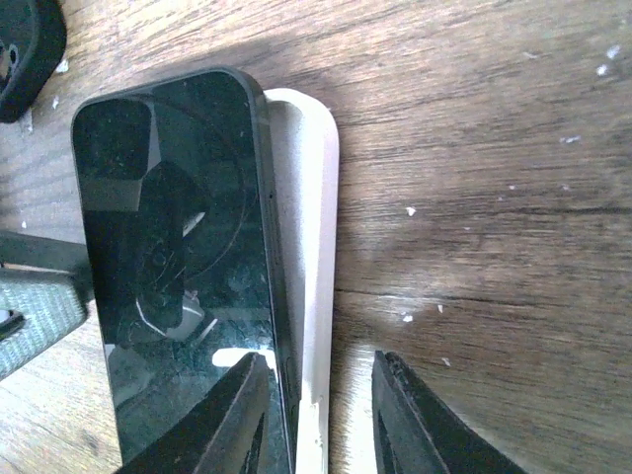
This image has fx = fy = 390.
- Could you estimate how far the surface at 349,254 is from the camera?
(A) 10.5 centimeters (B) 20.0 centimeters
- (A) 10.5 centimeters
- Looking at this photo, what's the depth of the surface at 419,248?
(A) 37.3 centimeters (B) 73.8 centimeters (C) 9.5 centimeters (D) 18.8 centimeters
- (C) 9.5 centimeters
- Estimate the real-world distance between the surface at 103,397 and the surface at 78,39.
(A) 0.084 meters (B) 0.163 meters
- (B) 0.163 meters
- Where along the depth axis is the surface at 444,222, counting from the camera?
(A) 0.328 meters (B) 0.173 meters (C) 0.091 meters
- (C) 0.091 meters
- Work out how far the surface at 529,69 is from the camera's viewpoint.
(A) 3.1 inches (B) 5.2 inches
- (A) 3.1 inches
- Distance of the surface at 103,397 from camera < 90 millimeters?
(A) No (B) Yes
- (A) No
